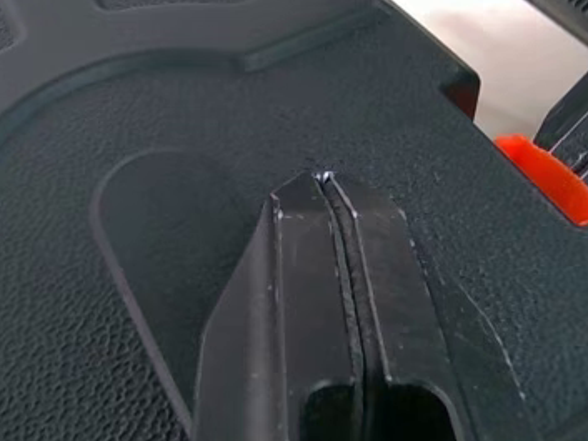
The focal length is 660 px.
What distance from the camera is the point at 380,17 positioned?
0.14 metres

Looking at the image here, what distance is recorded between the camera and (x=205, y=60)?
0.12 metres

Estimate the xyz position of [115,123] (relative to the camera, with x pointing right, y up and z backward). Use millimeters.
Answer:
(-32, 17, -115)

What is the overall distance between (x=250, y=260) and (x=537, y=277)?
0.05 m

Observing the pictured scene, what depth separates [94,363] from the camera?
0.09 m

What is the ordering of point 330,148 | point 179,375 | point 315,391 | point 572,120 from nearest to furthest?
point 315,391, point 179,375, point 330,148, point 572,120

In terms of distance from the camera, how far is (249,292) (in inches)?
2.70

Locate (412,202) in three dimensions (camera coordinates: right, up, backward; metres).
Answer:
(0.020, 0.003, -0.112)

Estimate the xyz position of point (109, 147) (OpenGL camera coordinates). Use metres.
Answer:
(-0.032, 0.013, -0.112)

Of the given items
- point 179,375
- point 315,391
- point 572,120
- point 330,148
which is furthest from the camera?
point 572,120

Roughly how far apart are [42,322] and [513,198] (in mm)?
78

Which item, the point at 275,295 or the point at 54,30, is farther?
the point at 54,30

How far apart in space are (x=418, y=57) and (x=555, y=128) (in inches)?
1.86

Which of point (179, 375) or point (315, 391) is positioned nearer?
point (315, 391)

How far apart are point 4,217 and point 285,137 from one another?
0.05 meters

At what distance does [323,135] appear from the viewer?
118mm

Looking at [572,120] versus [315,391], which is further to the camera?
[572,120]

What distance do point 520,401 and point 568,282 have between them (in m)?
0.05

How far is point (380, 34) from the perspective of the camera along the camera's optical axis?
5.23 inches

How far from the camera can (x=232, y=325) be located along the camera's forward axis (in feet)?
0.22

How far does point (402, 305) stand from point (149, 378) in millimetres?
41

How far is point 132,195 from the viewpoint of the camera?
0.348 ft

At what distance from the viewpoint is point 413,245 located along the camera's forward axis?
75 mm
